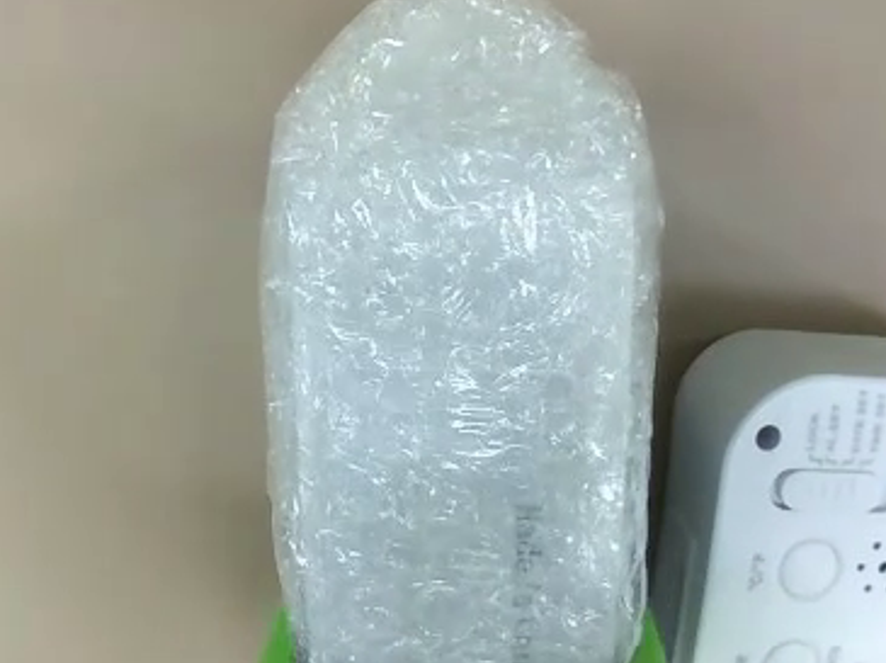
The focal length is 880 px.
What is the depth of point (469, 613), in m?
0.12
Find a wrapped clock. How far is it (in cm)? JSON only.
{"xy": [462, 350], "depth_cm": 11.3}
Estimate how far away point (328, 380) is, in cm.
11.6
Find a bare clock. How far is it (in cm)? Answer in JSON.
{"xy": [850, 545], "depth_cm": 14.6}
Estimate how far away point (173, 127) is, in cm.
18.6
